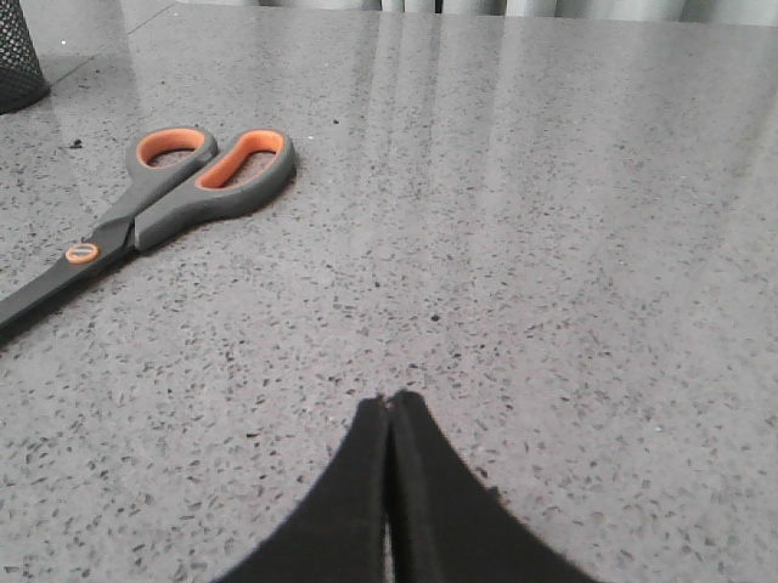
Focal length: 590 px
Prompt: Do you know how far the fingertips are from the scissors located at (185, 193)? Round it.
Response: about 0.17 meters

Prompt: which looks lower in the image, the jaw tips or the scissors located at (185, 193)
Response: the jaw tips

